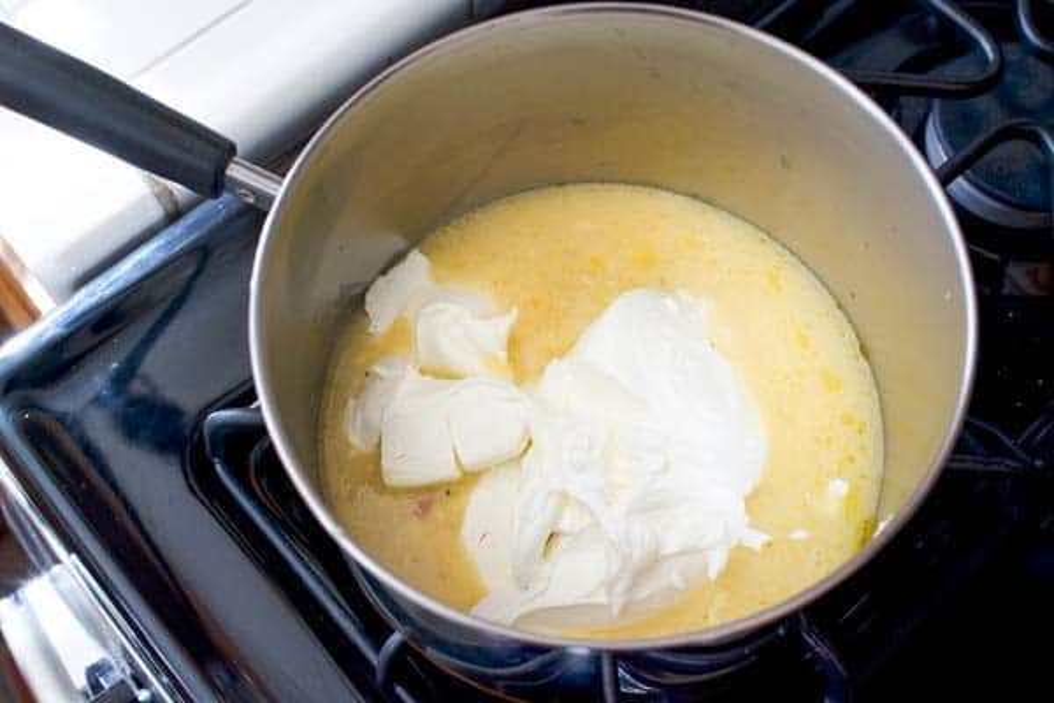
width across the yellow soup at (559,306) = 18.5 cm.
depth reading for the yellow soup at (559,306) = 59.0 cm.
